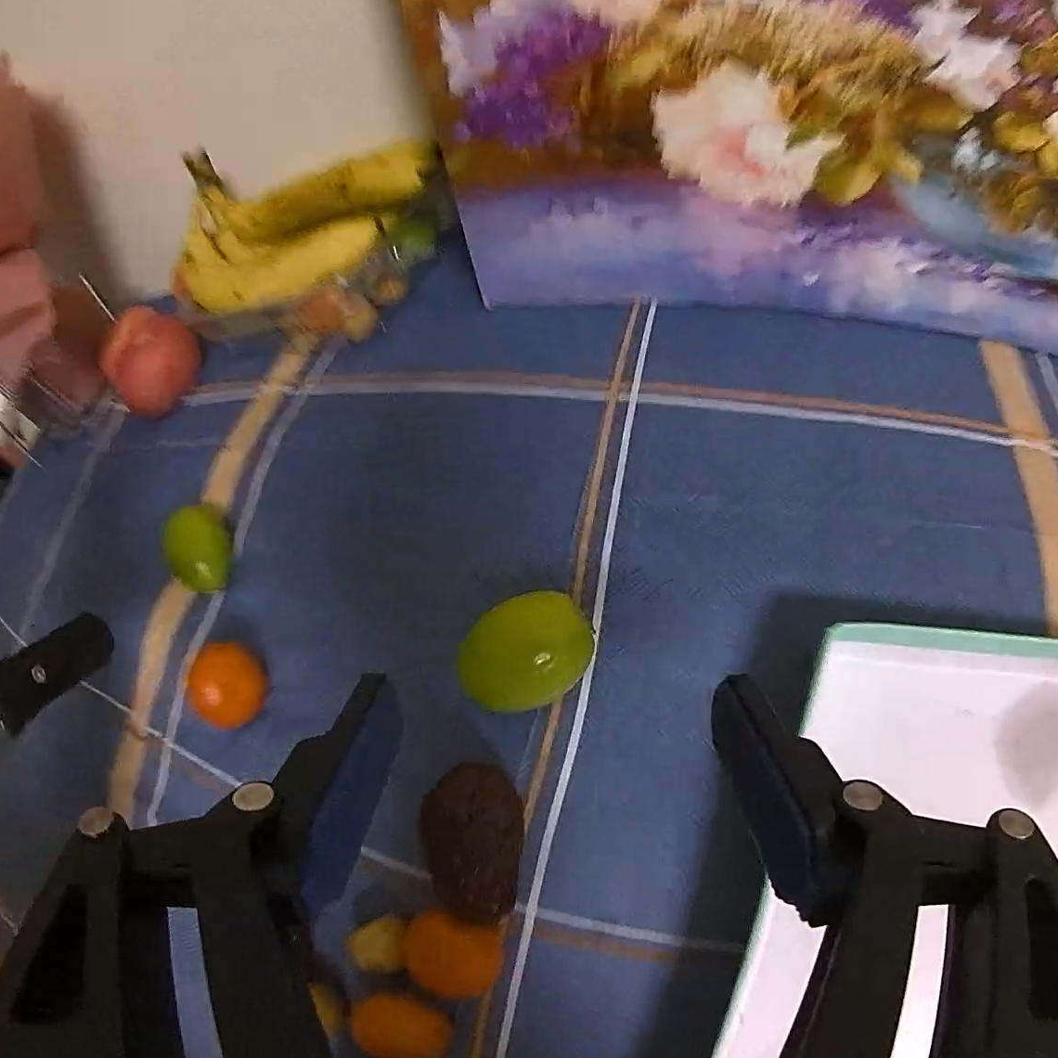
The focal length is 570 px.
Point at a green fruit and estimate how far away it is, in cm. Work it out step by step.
Location: (531, 646)
Endpoints: (468, 693), (581, 612)
Apparent size = sqrt((581 - 468)^2 + (693 - 612)^2) = 139 px
Physical size: about 4.9 cm
Distance = focal length * physical size / apparent size = 570 * 4.9 / 139 = 20.1 cm
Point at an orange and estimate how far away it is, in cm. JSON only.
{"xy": [226, 676], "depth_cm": 21.2}
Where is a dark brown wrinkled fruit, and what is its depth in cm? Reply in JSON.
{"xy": [473, 809], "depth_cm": 16.8}
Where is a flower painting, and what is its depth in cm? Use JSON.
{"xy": [654, 161], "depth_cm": 22.8}
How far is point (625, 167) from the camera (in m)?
0.23
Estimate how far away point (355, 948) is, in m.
0.16
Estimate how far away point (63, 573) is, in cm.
31.4
